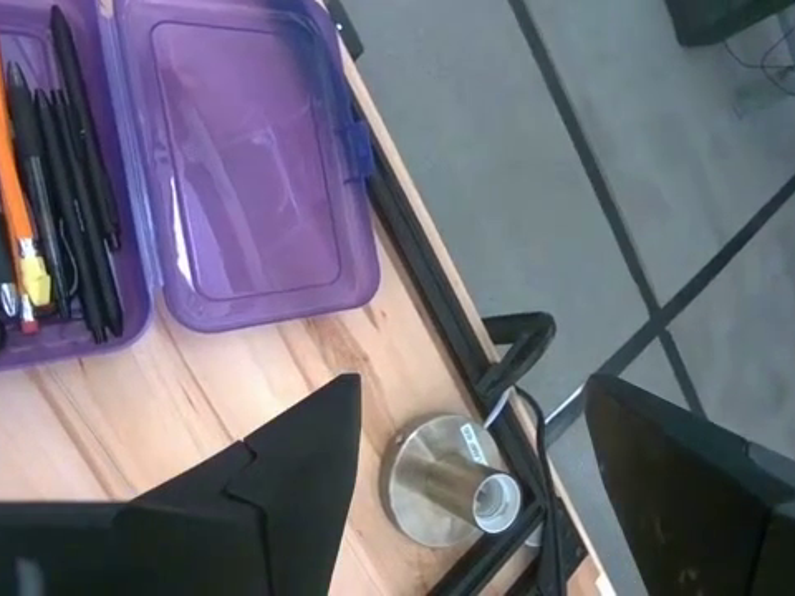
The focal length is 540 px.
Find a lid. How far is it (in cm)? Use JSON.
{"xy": [244, 138], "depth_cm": 36.2}
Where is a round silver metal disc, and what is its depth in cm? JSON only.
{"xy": [449, 436], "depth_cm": 40.3}
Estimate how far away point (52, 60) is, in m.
0.31
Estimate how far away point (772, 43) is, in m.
2.54
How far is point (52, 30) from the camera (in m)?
0.31
